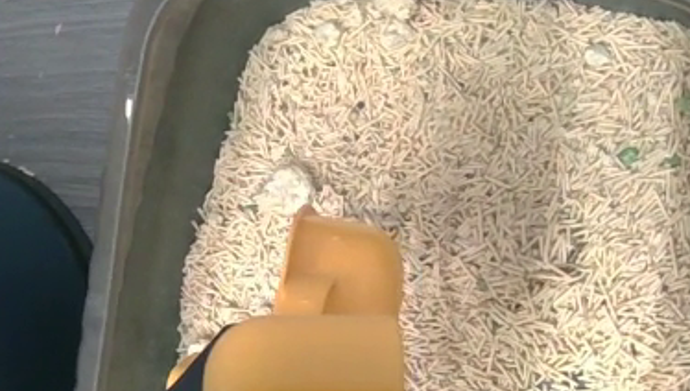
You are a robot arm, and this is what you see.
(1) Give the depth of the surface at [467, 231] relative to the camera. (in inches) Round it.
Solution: 12in
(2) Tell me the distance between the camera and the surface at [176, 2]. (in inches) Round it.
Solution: 11in
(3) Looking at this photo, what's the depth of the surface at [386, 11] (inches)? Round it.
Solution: 13in
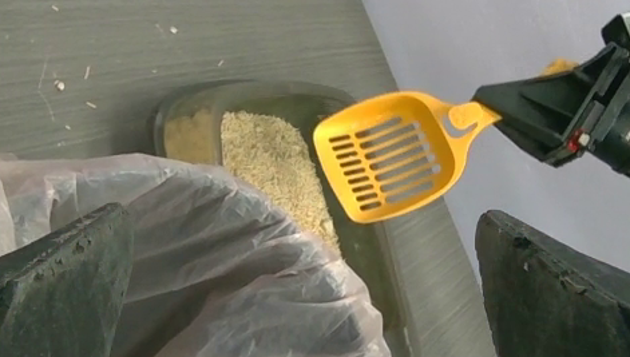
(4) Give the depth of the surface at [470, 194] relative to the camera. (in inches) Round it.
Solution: 36in
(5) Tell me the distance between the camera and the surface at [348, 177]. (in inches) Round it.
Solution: 20in
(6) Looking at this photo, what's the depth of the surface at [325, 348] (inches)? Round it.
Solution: 12in
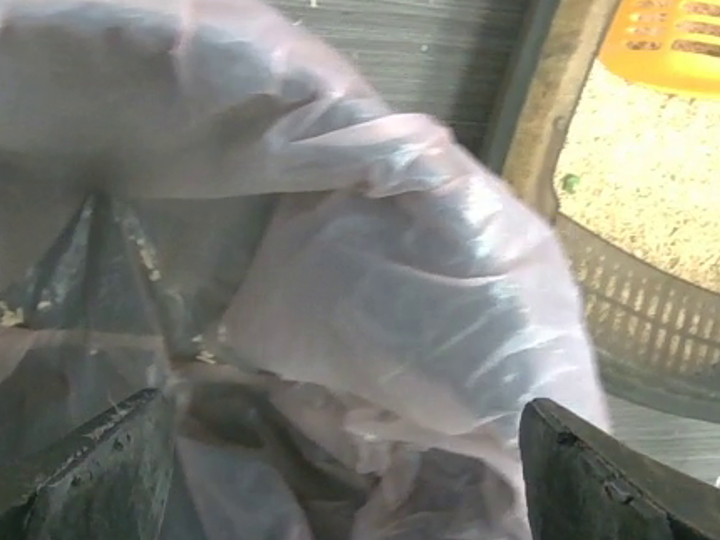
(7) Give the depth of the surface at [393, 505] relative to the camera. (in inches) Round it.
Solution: 9in
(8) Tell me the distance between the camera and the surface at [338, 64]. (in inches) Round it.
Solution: 6in
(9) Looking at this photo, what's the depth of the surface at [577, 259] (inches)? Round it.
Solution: 15in
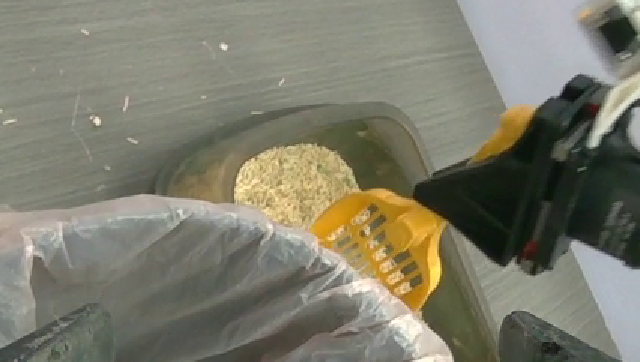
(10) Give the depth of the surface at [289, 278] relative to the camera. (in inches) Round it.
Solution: 10in
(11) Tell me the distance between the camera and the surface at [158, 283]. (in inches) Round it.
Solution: 10in
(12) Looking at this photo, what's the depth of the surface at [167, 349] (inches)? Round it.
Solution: 11in
